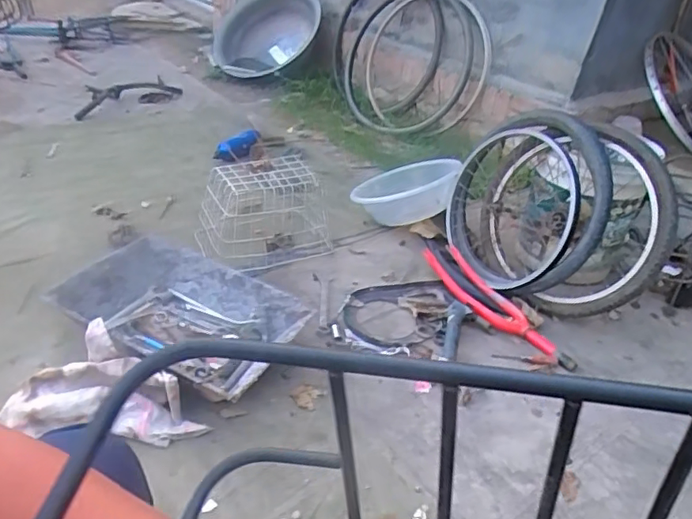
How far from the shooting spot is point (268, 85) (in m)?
2.364

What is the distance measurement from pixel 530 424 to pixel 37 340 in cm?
102.6

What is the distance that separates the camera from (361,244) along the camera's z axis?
159.8 centimetres

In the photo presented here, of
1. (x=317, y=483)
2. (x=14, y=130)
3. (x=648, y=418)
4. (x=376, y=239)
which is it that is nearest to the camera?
(x=317, y=483)

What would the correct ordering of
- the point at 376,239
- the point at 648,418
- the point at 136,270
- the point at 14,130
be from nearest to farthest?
the point at 648,418 < the point at 136,270 < the point at 376,239 < the point at 14,130

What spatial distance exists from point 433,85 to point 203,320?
135.1cm

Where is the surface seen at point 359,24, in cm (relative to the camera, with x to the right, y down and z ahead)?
(5.0, -89.6, 215.7)

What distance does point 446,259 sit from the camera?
1486 mm

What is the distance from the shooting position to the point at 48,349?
1134 mm

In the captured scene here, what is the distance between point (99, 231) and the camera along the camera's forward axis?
4.928ft

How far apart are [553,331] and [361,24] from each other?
1.386 meters

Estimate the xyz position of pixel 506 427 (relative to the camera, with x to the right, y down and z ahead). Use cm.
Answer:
(31.3, 32.9, 112.0)

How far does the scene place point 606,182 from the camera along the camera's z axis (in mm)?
1241

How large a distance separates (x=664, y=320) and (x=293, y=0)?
1.871 metres

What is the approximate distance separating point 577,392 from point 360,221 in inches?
59.10

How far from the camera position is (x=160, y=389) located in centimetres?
100.4

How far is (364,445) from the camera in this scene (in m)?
1.041

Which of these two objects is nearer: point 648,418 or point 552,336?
point 648,418

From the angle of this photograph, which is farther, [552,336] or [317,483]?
[552,336]

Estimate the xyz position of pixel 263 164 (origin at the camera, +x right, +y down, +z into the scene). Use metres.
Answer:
(-0.214, -0.245, 1.455)

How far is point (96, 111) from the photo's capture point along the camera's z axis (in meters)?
2.161

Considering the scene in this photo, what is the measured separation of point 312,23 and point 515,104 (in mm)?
919
